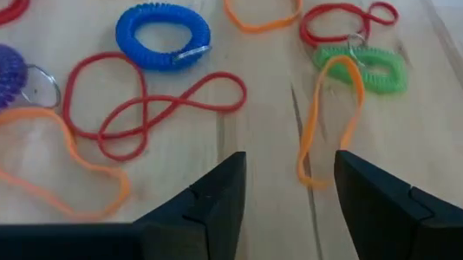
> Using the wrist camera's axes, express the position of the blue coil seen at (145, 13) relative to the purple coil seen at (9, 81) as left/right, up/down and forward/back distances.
right 0.047 m, up 0.046 m, forward 0.039 m
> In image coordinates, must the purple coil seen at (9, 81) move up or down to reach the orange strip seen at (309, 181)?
down
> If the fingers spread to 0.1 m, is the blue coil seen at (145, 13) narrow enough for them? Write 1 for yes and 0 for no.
1
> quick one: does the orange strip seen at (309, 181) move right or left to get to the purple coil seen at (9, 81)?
left
